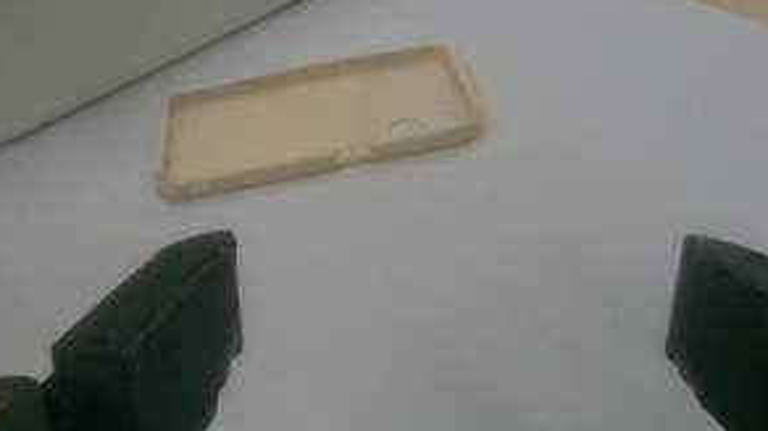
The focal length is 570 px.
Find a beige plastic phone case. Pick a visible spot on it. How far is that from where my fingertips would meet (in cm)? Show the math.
Where the fingertips would meet: pixel (446, 257), depth ~ 11.2 cm
Beige plastic phone case: pixel (285, 124), depth ~ 30.9 cm
Ahead = object depth - fingertip depth = 30.9 - 11.2 = 19.7 cm
Right of the fingertips ~ -7.1 cm
Down from the fingertips ~ -6.0 cm
Distance = sqrt(ahead**2 + right**2 + down**2) = sqrt(19.7**2 + (-7.1)**2 + (-6.0)**2) = 21.8 cm
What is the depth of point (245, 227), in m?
0.265
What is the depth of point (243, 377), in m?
0.215
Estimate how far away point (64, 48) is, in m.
0.309
